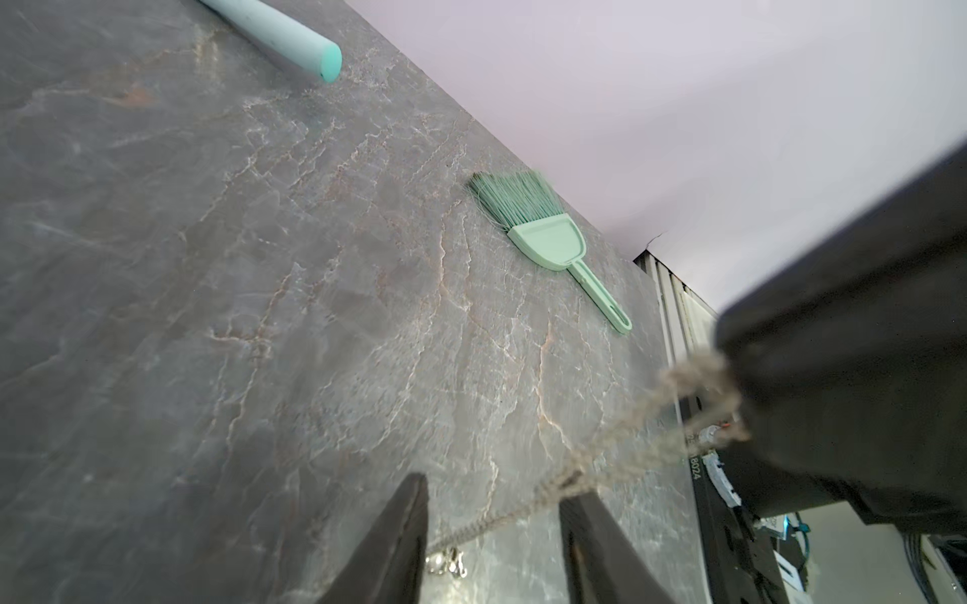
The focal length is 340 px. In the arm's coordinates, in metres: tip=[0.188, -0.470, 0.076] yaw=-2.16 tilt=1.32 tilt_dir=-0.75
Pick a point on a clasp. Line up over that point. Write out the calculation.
Clasp: pixel (445, 562)
Where the gripper would land: (487, 489)
Error right in the picture: about 0.017 m (measured parallel to the ground, though from here the point appears left of the landing spot)
Error up in the picture: about -0.006 m
Picture right, in the arm's axes = (cos(yaw), sin(yaw)) = (cos(-2.16), sin(-2.16)) = (-0.556, -0.831)
Picture up, in the arm's axes = (-sin(yaw), cos(yaw)) = (0.831, -0.556)
Move = error right * picture right + error up * picture up = 0.017 * (-0.556, -0.831) + (-0.006) * (0.831, -0.556) = (-0.014, -0.011) m
Goal = tip + move = (0.188, -0.470) + (-0.014, -0.011) = (0.174, -0.481) m
Length of the move = sqrt((-0.014)^2 + (-0.011)^2) = 0.018 m
Lined up before moving (within 0.02 m)? 0.018 < 0.02, so yes
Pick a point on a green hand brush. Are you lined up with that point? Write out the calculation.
Green hand brush: pixel (544, 236)
Where the gripper would land: (487, 489)
Error right in the picture: about 0.093 m
Error up in the picture: about 0.245 m
Picture right, in the arm's axes = (cos(yaw), sin(yaw)) = (cos(-2.16), sin(-2.16)) = (-0.556, -0.831)
Picture up, in the arm's axes = (-sin(yaw), cos(yaw)) = (0.831, -0.556)
Move = error right * picture right + error up * picture up = 0.093 * (-0.556, -0.831) + 0.245 * (0.831, -0.556) = (0.152, -0.214) m
Goal = tip + move = (0.188, -0.470) + (0.152, -0.214) = (0.340, -0.684) m
Length of the move = sqrt(0.152^2 + (-0.214)^2) = 0.262 m
Lined up (within 0.02 m)? 0.262 >= 0.02, so no
